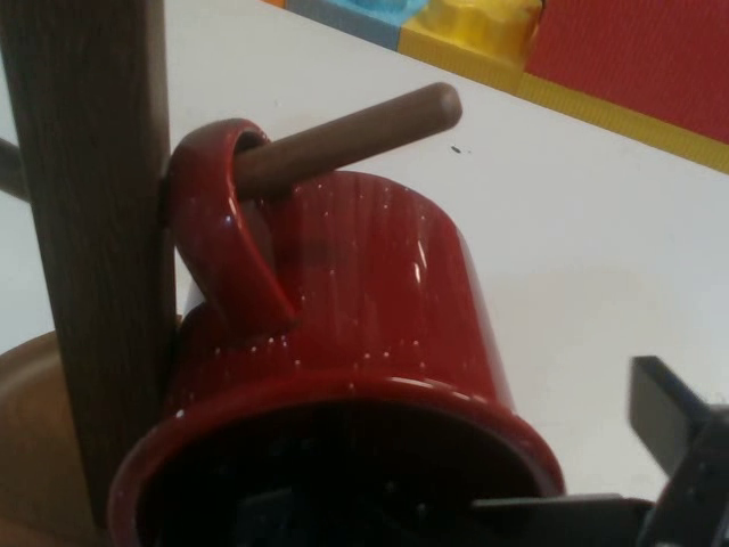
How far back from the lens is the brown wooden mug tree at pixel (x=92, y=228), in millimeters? approx. 134 millimeters
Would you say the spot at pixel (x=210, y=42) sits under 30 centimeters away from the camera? nope
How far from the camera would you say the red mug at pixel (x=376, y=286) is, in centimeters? approx. 15.6 centimeters
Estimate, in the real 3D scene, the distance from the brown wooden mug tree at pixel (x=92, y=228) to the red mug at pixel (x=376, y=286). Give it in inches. approx. 2.4 inches
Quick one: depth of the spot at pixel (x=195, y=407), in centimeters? approx. 13.2 centimeters
